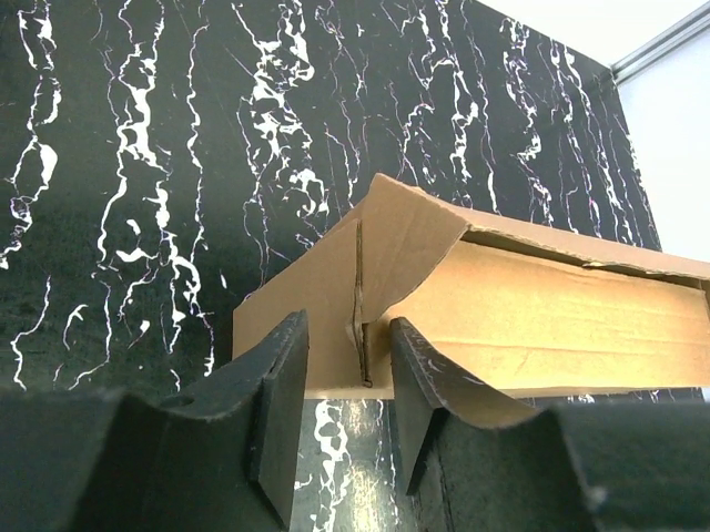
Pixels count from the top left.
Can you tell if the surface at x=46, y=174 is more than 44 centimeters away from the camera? No.
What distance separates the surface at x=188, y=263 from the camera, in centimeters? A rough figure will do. About 30 centimeters.
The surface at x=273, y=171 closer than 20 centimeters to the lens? No.
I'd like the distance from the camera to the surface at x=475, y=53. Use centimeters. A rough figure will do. Maybe 54 centimeters.
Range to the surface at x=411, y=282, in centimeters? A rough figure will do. I'd estimate 14 centimeters.
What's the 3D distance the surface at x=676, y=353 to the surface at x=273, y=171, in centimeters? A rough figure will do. Roughly 30 centimeters.
